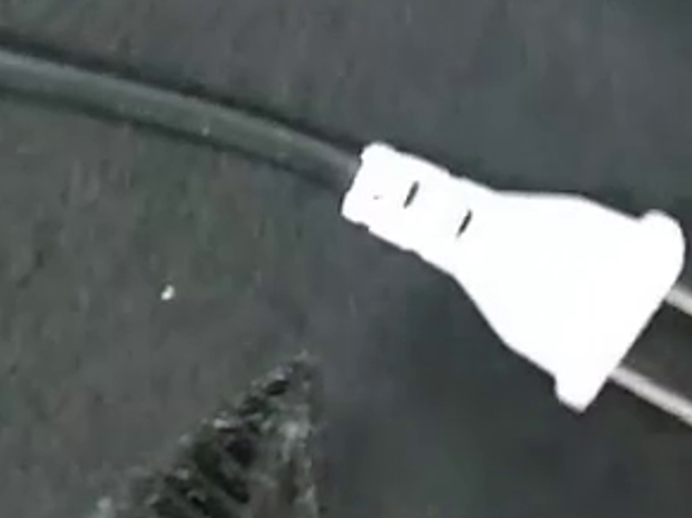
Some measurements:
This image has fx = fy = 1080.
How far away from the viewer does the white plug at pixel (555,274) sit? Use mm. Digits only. 121
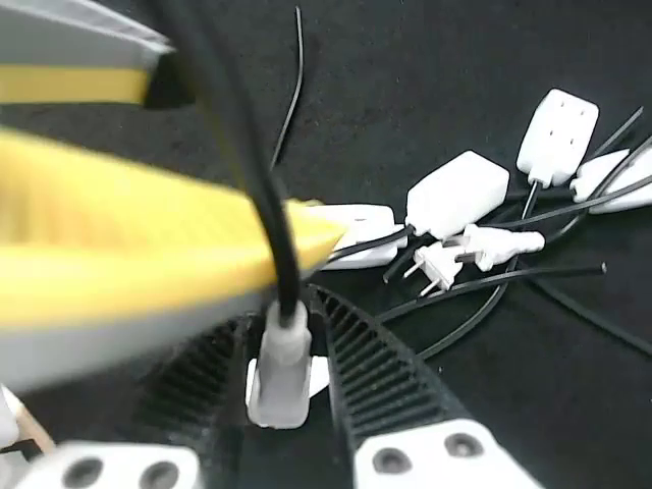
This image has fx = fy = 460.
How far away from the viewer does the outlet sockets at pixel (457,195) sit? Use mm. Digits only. 233
